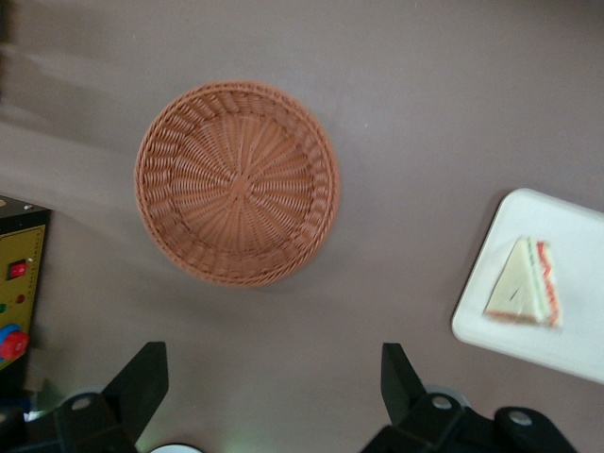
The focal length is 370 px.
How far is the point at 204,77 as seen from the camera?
0.543 m

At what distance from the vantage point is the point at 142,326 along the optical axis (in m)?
0.617

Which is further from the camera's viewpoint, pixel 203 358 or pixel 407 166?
pixel 203 358

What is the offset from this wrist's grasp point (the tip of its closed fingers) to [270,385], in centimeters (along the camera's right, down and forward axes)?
(-4.8, 21.7, 47.4)

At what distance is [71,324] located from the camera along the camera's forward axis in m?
0.616

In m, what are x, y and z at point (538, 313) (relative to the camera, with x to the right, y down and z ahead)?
(0.388, 0.137, 0.604)

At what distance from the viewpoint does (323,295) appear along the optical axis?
606mm

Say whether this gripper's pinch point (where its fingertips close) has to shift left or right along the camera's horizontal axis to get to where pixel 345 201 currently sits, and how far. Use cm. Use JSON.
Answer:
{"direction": "right", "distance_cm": 7.7}

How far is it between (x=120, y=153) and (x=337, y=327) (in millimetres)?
446

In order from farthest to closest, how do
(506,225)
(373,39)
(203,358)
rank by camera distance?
(203,358)
(506,225)
(373,39)

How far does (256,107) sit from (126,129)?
0.206m

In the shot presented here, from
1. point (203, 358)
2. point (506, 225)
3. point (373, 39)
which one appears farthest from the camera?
point (203, 358)

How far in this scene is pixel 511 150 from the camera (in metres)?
0.563

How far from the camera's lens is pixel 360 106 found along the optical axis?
55.1 cm

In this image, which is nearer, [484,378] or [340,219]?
[340,219]

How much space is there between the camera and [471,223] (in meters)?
0.584

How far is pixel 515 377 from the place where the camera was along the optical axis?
63.5cm

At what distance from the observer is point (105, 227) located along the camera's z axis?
58.5 cm

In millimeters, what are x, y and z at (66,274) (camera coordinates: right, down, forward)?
(-392, 71, 600)

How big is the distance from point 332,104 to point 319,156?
0.296ft

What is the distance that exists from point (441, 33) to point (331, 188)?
28.1cm

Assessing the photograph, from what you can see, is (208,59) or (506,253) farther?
(506,253)

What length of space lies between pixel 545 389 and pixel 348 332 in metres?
0.366

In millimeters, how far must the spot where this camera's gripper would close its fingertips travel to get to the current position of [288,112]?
406

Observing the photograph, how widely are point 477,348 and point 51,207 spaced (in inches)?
29.14

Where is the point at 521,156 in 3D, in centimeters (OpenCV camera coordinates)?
(33.7, -11.7, 56.5)

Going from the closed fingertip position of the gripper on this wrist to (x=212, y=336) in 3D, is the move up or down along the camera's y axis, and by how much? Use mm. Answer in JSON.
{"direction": "down", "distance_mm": 126}
